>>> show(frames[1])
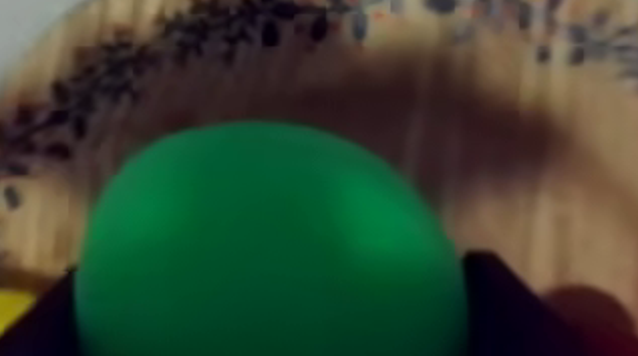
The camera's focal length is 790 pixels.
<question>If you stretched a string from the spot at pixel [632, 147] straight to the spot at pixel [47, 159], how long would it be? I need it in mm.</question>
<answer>174mm</answer>
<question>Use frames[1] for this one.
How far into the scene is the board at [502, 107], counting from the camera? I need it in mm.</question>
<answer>217mm</answer>
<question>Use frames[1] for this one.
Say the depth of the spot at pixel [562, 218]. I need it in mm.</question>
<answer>227mm</answer>
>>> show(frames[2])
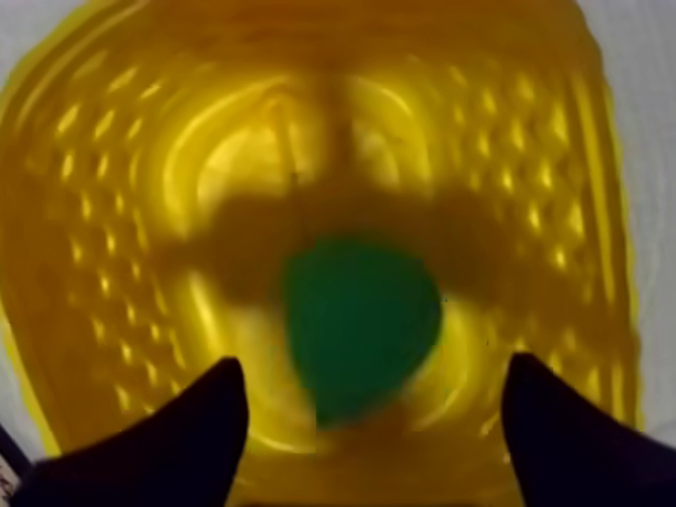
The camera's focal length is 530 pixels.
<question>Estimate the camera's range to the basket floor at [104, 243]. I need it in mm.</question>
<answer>179mm</answer>
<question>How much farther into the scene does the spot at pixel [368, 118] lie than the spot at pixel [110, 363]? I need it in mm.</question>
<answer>55mm</answer>
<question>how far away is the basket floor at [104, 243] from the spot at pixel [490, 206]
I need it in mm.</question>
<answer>154mm</answer>
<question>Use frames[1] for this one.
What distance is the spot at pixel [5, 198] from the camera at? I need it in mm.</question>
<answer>232mm</answer>
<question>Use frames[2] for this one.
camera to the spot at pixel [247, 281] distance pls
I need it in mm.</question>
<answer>236mm</answer>
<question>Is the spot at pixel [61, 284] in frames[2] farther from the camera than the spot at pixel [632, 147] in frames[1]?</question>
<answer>nope</answer>
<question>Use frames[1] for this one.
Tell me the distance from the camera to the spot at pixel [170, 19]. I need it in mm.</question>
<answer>214mm</answer>
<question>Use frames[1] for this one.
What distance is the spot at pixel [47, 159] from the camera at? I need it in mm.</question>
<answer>228mm</answer>
